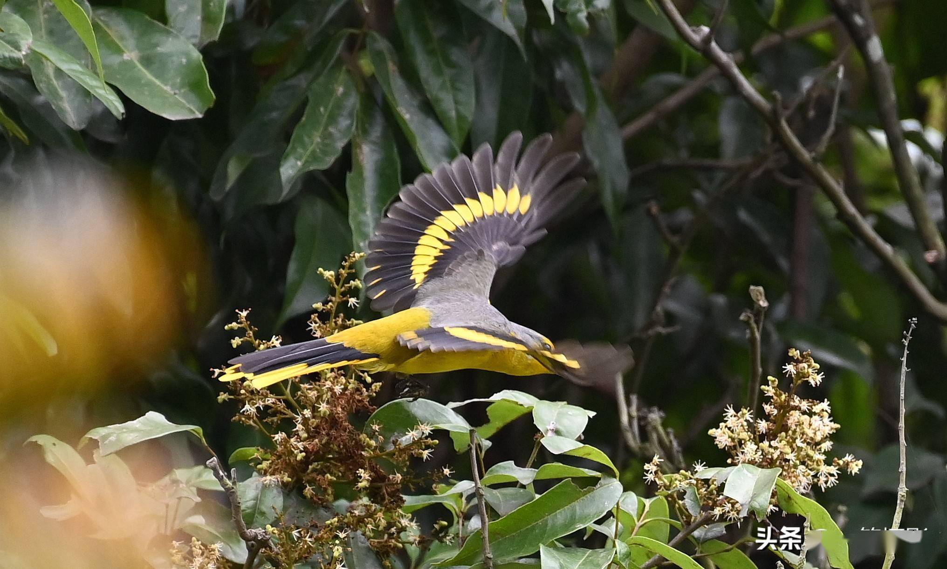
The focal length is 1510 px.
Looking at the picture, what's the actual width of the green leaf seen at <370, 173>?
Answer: ~2.9 cm
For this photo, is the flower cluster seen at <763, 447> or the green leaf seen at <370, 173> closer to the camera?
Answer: The flower cluster
